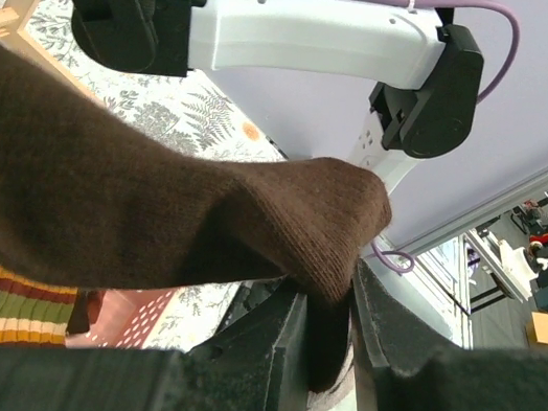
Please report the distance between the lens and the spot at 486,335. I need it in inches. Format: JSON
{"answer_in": 116.3}
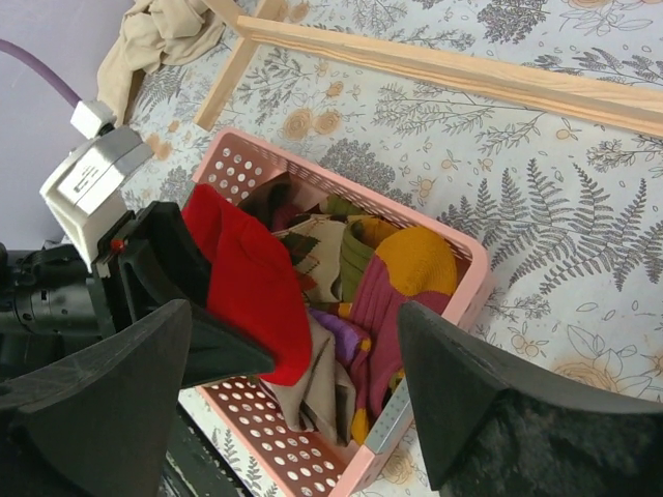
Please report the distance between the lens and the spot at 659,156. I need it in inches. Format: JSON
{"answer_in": 12.4}
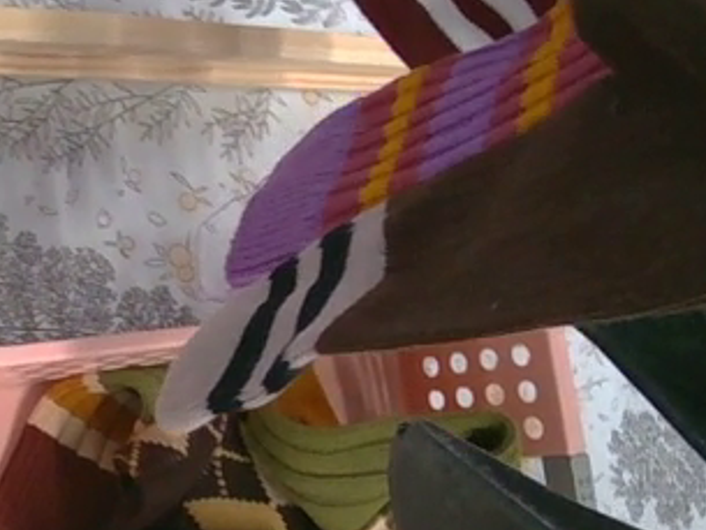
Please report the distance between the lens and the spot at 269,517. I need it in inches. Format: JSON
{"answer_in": 14.1}
